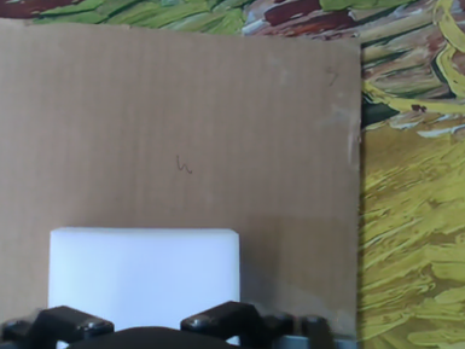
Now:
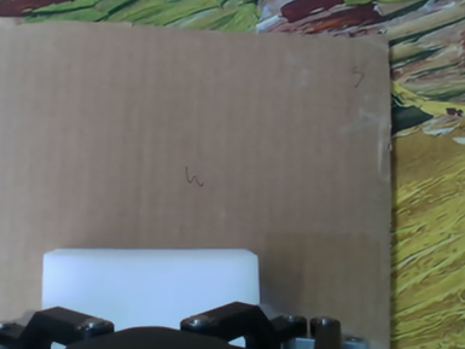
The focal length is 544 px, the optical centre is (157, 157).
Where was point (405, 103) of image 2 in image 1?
[374, 100]
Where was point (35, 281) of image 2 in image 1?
[43, 257]
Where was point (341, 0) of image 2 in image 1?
[319, 6]
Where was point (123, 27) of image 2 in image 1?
[122, 29]
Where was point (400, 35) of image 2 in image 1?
[371, 38]
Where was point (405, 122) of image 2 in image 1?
[374, 117]
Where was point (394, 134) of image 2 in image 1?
[363, 128]
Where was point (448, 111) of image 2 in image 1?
[413, 108]
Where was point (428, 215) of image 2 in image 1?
[393, 200]
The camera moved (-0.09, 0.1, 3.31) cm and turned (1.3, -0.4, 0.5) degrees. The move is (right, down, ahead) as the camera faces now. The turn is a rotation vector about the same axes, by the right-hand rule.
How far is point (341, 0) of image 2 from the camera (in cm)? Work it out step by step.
Match in image 1: (319, 6)
Lens distortion: small
Without the rotation = (319, 6) rotated by (-1.3, 0.4, -0.5) degrees = (321, 17)
Disparity in x = 321 - 341 = -20 px
Pixels from centre = 321 - 157 = 164 px
Depth = (focal length · move right - pixels from centre · move ahead) / disparity = (544 · (-0.09) - 164 · 3.31) / (-20) = (-48.96 - 542.84) / (-20) = -591.8 / (-20) = 29.6 cm
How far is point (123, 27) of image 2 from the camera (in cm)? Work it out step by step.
Match in image 1: (122, 29)
Lens distortion: small
Without the rotation = (122, 29) rotated by (-1.3, 0.4, -0.5) degrees = (125, 42)
Disparity in y = 42 - 27 = 15 px
Pixels from centre = 42 - 157 = -115 px
Depth = (focal length · move down - pixels from centre · move ahead) / disparity = (544 · 0.1 - (-115) · 3.31) / 15 = (54.4 - (-380.65)) / 15 = 435.05 / 15 = 29.0 cm
